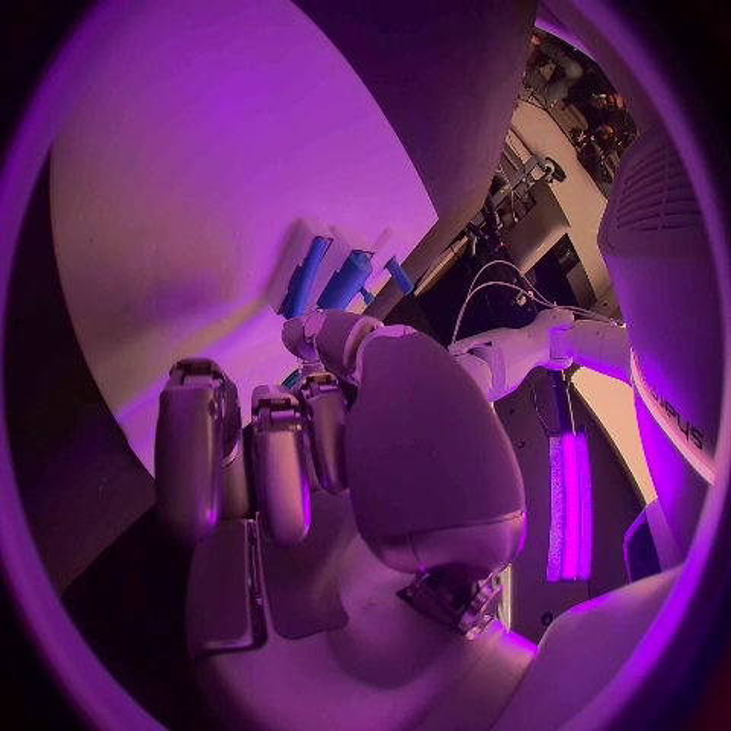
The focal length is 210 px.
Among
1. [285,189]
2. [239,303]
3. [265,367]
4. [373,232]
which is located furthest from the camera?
[265,367]

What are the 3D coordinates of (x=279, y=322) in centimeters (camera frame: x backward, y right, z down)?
(-17.1, -7.1, -3.0)

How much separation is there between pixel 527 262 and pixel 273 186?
1.611 metres

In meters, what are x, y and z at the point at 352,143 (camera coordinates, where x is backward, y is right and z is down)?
(-0.083, -0.004, -0.092)

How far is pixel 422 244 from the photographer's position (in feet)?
1.184

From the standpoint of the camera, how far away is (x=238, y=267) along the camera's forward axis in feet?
0.302

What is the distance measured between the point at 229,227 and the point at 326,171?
0.054 m

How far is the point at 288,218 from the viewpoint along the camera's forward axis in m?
0.095

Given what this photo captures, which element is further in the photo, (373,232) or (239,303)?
(373,232)

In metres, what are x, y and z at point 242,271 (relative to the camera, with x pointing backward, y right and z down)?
(-0.097, -0.064, -0.041)

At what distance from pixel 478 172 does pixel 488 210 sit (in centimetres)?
50.3

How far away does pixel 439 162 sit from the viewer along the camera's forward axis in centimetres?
15.5

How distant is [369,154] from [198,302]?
0.115 metres

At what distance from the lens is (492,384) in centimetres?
33.5

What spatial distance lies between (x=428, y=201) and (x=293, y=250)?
0.192m

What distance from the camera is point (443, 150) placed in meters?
0.142

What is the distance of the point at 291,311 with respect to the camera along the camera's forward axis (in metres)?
0.130

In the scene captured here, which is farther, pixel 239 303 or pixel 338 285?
pixel 338 285

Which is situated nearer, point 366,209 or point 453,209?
point 366,209

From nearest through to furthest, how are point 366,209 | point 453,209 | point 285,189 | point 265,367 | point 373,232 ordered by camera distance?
point 285,189, point 366,209, point 373,232, point 265,367, point 453,209

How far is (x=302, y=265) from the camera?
0.114 meters

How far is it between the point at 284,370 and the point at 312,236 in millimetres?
209

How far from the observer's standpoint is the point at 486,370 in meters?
0.328
